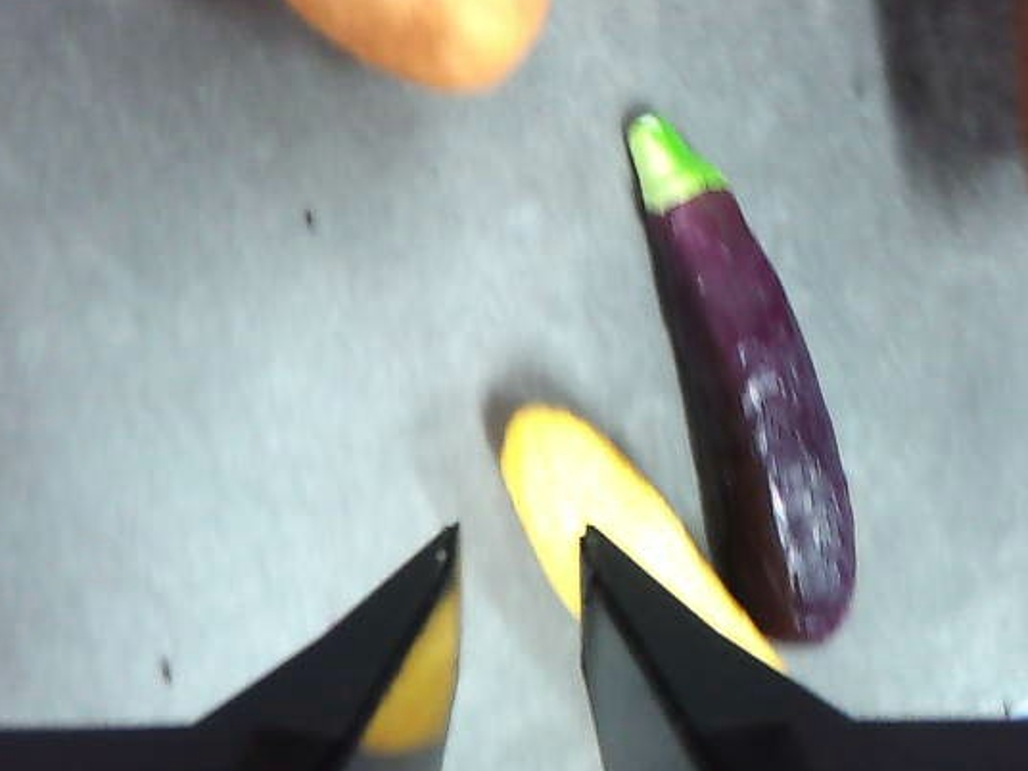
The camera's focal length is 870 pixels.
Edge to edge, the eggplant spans 4.0 cm.
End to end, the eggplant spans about 14.7 cm.
